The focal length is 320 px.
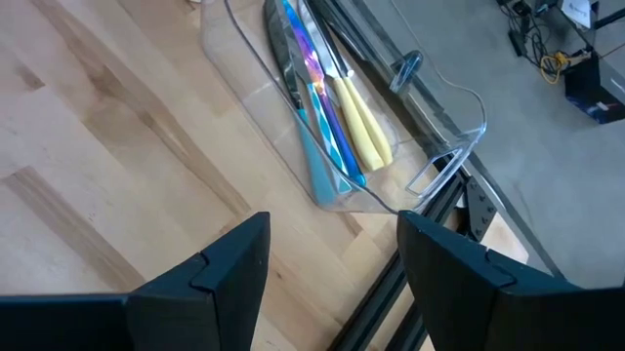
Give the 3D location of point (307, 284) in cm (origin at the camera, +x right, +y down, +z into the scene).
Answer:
(-0.3, 10.5, 29.9)

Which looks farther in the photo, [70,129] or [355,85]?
[355,85]

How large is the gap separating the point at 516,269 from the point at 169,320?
0.07m

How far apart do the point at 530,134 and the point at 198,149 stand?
7.821ft

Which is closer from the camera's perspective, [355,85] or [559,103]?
[355,85]

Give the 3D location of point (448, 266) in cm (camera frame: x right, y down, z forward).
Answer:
(3.3, 2.2, 7.5)

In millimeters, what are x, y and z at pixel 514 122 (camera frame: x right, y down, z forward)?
(1303, -325, 2023)

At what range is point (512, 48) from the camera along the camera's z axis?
2.20 metres

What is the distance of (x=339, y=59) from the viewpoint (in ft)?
1.21

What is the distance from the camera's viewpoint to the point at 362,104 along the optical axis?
1.190ft

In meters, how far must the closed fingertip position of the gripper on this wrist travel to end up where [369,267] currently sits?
0.24

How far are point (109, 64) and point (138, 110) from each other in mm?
44

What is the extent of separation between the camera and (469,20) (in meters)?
2.04

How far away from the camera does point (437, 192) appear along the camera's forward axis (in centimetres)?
38.1

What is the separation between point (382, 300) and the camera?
31.5 cm

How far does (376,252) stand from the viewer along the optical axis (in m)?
0.34

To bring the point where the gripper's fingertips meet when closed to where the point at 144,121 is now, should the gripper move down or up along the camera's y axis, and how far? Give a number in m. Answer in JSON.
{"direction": "up", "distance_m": 0.062}

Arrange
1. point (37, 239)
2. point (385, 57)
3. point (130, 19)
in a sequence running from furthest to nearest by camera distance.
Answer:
point (385, 57)
point (130, 19)
point (37, 239)

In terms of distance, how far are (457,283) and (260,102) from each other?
10.84 inches

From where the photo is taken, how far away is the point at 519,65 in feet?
7.17

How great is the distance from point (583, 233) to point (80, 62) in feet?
9.10

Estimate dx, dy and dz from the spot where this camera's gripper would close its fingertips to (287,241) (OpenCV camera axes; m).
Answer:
(-0.032, 0.046, 0.190)

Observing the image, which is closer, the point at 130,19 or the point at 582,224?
the point at 130,19

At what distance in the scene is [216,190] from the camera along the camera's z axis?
0.28 meters

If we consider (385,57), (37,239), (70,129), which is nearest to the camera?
(37,239)

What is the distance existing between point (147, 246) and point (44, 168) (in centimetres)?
9.2

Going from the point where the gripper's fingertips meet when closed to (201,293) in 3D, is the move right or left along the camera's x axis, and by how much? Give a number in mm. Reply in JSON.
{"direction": "left", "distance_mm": 30}
